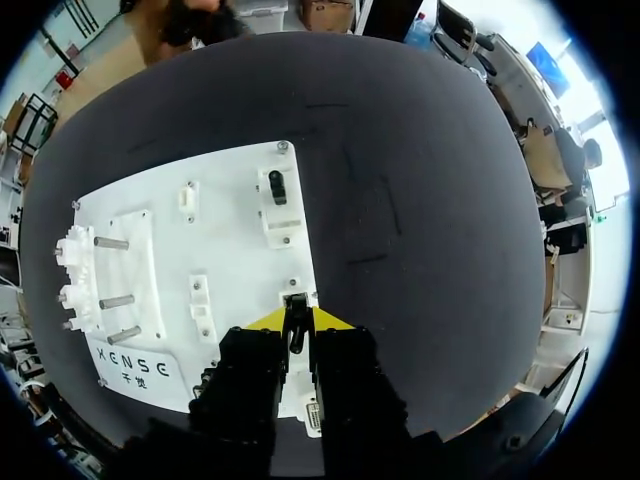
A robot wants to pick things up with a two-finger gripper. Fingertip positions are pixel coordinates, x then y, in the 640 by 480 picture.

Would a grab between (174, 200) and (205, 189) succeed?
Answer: Yes

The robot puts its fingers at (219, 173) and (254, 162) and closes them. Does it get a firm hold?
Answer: No

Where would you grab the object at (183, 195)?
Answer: [[173, 206], [207, 197]]

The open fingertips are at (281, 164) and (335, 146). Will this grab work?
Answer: No

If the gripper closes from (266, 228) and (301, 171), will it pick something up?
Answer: Yes

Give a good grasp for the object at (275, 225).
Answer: [[249, 207], [308, 185]]

